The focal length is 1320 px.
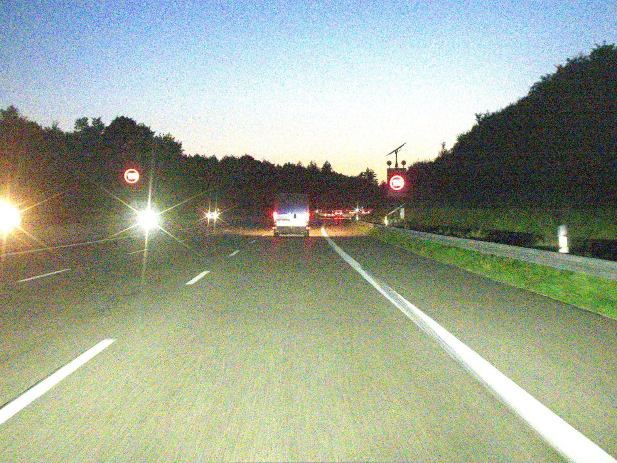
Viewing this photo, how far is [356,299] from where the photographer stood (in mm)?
22284

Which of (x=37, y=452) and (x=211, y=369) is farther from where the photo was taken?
(x=211, y=369)

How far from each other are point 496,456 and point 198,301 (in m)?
13.5

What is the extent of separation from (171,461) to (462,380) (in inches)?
183

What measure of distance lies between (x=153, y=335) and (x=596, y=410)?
22.4ft

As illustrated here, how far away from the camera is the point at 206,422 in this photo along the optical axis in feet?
31.1

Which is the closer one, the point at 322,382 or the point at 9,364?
the point at 322,382

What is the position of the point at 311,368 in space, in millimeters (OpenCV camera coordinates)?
(24, 1302, 12634)

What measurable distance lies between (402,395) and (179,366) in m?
2.67

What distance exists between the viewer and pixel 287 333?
1617 cm

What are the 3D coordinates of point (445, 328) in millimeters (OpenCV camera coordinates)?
(1781, 1247, 17126)

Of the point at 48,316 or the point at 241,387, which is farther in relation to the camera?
the point at 48,316

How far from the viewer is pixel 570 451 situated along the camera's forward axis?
834cm

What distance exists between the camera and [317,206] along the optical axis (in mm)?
72599

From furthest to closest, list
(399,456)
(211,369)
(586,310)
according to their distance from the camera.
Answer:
1. (586,310)
2. (211,369)
3. (399,456)

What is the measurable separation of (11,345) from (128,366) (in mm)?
2432

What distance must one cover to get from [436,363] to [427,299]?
9.50 meters

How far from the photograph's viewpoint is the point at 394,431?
9075 mm

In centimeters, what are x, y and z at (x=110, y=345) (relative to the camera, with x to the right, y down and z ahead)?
(-217, 124, 1452)

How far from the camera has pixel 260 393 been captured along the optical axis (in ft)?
35.9

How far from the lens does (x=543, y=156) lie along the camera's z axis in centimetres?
7980

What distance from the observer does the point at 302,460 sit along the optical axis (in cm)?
812

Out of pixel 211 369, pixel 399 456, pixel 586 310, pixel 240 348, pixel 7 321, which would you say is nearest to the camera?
pixel 399 456
